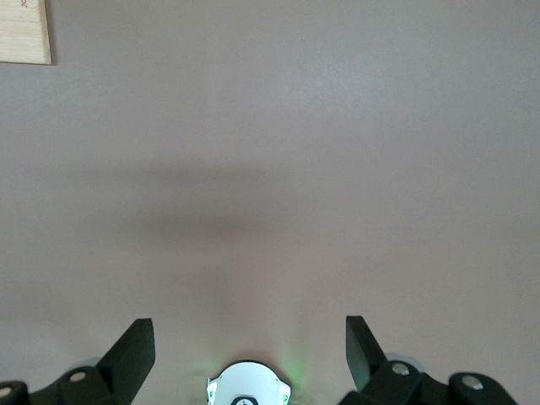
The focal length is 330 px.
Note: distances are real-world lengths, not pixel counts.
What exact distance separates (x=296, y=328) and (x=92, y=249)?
0.464 meters

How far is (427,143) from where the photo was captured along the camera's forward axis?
1.978 ft

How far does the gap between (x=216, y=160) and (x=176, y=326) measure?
0.379 meters

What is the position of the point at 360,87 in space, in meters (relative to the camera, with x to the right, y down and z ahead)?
(0.158, -0.208, 0.582)

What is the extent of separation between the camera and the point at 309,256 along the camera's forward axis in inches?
26.22

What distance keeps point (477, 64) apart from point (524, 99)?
0.360 ft

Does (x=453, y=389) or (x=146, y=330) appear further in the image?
(x=146, y=330)

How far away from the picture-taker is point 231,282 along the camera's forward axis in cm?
68.6

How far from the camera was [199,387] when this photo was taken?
2.487 feet

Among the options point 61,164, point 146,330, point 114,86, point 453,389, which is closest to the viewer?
point 453,389

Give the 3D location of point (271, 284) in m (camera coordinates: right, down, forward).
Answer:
(-0.002, 0.170, 0.684)

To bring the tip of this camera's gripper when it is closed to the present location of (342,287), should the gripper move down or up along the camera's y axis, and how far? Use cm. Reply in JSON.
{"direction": "down", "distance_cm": 11.5}

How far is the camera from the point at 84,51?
22.78 inches

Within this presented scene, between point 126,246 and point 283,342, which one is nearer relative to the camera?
point 126,246

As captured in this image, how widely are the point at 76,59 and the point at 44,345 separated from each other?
628 millimetres

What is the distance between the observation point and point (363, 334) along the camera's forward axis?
129 mm

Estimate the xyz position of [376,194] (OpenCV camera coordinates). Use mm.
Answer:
(202, -18, 630)

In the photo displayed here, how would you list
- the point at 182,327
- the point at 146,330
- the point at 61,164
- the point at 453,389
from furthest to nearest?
the point at 182,327
the point at 61,164
the point at 146,330
the point at 453,389

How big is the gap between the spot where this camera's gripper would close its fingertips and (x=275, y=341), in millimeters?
607

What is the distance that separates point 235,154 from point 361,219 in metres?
0.276

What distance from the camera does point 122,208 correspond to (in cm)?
65.1

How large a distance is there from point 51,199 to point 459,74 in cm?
81.0

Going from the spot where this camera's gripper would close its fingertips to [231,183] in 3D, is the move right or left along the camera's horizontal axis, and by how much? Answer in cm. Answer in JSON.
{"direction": "left", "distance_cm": 6.7}

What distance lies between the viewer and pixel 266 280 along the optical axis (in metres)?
0.683

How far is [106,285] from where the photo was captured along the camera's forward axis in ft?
2.285

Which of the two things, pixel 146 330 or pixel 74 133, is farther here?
pixel 74 133

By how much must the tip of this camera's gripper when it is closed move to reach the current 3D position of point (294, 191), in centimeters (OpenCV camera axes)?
(5.5, -8.4, 46.9)
